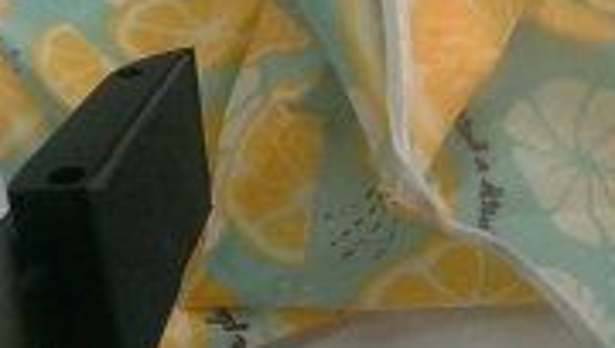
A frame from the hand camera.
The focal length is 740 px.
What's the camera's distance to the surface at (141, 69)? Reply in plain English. The distance from the camera to the surface at (141, 69) is 10.3 centimeters.
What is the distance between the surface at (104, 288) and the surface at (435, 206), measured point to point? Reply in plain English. The Euclidean distance from the surface at (104, 288) to the surface at (435, 206) measures 5.9 centimeters.
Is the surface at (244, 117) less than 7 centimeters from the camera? no
